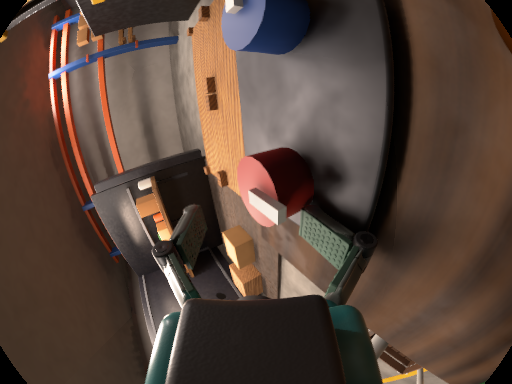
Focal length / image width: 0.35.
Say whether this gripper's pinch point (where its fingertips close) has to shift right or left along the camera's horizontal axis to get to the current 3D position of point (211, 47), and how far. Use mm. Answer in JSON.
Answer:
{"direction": "left", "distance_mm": 434}

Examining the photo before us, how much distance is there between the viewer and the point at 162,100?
14.726ft

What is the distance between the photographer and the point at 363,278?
0.370 feet

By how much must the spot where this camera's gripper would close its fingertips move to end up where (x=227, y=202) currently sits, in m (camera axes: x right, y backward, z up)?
(-0.462, -2.739, -0.151)

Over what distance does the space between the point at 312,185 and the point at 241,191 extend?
0.057 m

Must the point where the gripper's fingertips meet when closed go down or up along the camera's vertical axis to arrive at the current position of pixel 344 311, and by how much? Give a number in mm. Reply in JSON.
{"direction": "down", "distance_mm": 19}

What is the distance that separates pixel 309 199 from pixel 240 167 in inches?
2.16

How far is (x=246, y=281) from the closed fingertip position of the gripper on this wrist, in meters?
2.785

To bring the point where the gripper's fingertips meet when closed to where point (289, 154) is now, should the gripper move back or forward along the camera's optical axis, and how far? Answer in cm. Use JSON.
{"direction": "back", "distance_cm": 1.8}

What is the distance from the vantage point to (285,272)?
206.9 cm

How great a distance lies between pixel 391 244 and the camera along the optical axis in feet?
0.286

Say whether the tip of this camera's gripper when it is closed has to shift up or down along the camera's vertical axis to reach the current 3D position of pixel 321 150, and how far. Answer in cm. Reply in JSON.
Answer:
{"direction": "up", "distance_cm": 4.4}

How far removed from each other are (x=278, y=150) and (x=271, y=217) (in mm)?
48

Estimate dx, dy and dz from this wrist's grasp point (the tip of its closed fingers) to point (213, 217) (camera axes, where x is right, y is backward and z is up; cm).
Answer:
(-92.5, -367.0, -53.5)

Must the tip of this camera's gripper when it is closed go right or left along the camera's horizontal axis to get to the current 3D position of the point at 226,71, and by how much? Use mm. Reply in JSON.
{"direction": "left", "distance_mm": 248}

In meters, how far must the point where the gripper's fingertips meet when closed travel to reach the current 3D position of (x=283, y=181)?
0.041

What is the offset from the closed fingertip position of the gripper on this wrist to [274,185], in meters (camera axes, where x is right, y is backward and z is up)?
(0.008, 0.033, 0.022)

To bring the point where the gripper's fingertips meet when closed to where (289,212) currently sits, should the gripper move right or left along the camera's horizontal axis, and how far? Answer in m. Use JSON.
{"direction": "right", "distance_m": 0.019}

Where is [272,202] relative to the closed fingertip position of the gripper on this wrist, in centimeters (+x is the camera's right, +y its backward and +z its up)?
(0.7, 3.2, 1.3)

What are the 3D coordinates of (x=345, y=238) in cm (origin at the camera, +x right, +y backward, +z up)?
(5.0, -9.0, -2.6)
